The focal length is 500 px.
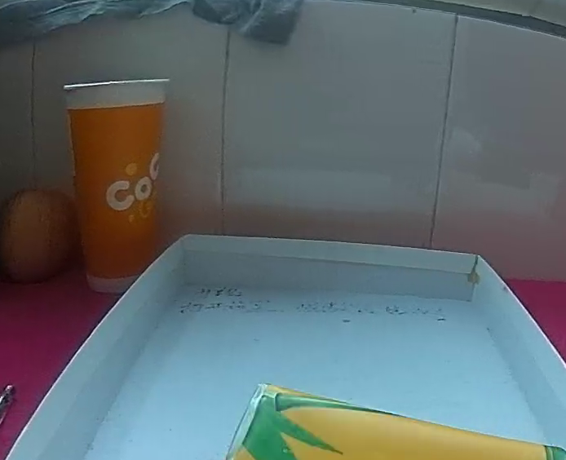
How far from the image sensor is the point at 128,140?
1.205 ft

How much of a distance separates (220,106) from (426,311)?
0.822 ft

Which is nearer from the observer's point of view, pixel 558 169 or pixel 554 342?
pixel 554 342

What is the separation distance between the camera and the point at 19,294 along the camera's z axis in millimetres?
392

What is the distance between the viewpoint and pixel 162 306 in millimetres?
364

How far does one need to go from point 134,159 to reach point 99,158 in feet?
0.09

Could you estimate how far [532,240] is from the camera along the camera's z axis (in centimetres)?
45.3

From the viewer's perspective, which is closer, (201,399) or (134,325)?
(201,399)

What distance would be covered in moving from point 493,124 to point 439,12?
4.53 inches

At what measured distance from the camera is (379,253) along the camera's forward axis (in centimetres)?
40.7

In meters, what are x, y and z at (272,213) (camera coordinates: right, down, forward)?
(-0.010, -0.015, 0.462)

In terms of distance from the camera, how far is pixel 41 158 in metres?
0.46

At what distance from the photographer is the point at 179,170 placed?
45.7 cm

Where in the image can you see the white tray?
(563, 356)

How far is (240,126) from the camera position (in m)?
0.44

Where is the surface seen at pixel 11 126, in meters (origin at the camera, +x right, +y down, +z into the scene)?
(-0.275, -0.116, 0.451)

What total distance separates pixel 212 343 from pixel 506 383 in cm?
19.2

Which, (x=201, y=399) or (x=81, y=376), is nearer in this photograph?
(x=81, y=376)
